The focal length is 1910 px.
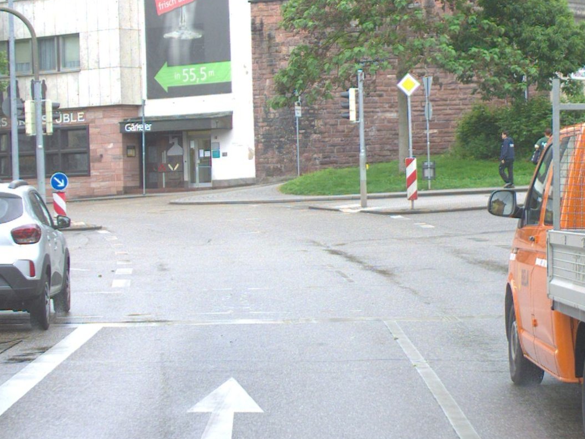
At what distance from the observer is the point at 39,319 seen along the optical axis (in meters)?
18.4

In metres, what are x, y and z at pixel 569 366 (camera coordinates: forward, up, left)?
(11.73, -0.90, -1.70)

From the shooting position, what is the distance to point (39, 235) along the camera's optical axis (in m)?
18.6

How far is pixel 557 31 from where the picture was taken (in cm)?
6382

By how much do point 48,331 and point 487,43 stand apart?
47.6m

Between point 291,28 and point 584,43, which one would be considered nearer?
point 584,43

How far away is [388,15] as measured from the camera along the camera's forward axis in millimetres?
64162

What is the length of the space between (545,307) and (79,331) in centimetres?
720

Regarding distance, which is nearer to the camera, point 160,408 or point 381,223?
point 160,408

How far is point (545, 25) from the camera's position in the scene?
6424cm

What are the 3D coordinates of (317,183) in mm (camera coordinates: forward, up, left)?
(63679, 1204, -825)

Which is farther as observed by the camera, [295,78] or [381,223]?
[295,78]

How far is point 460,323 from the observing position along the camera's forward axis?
63.4 feet

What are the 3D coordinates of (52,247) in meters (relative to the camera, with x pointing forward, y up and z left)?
(18.56, -0.28, 2.33)

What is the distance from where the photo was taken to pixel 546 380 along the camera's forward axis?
13381 mm

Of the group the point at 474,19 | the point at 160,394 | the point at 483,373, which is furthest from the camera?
the point at 474,19

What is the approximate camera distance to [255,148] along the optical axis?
78.2 metres

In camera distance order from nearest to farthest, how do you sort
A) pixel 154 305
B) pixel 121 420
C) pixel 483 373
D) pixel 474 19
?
pixel 121 420 → pixel 483 373 → pixel 154 305 → pixel 474 19

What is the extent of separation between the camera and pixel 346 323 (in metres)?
19.4

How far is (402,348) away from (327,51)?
47.6 meters

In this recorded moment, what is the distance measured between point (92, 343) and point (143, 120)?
6287cm

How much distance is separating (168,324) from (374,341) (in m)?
2.97

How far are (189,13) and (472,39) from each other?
17427 mm
